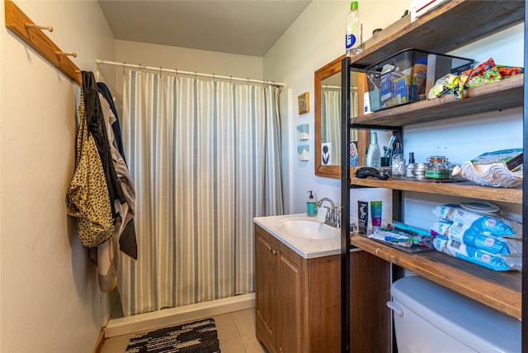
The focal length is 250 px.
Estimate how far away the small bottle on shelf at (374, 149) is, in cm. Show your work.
Opposite edges: (373, 131), (373, 167)
Physical span ≈ 17.6 cm
Span in the image = 167 - 131 = 36 px
Depth = focal length · physical span / span in the image = 250 · 17.6 / 36 = 122.2 cm
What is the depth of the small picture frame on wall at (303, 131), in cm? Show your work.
Opposite edges: (303, 123), (303, 140)
Physical span ≈ 14.1 cm
Span in the image = 140 - 123 = 17 px
Depth = focal length · physical span / span in the image = 250 · 14.1 / 17 = 207.4 cm
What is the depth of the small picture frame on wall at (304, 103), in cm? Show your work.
Opposite edges: (303, 93), (304, 114)
Physical span ≈ 17.2 cm
Span in the image = √((304 - 303)² + (114 - 93)²) = 21 px
Depth = focal length · physical span / span in the image = 250 · 17.2 / 21 = 204.8 cm
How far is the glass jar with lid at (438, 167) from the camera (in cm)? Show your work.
Opposite edges: (424, 172), (449, 172)
Physical span ≈ 8.1 cm
Span in the image = 449 - 424 = 25 px
Depth = focal length · physical span / span in the image = 250 · 8.1 / 25 = 81.0 cm
